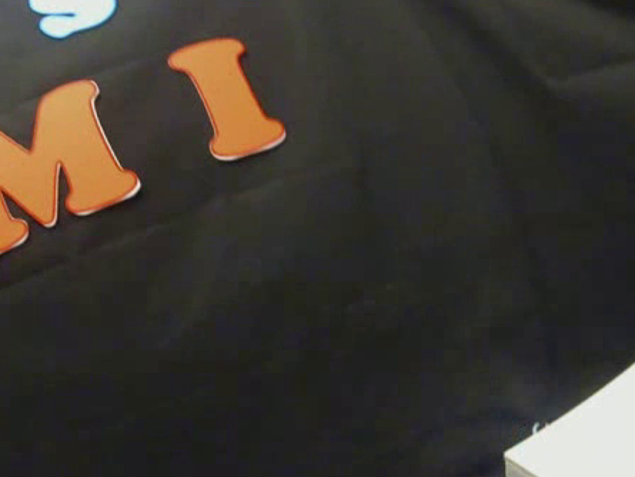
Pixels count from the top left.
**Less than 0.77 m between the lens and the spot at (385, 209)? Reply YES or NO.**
NO

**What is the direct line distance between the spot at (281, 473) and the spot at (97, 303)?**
around 0.640 m

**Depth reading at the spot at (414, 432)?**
around 1.066 m

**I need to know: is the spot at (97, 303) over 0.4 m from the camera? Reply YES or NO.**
YES

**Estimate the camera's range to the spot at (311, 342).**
around 1.007 m

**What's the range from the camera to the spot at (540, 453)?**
around 0.441 m

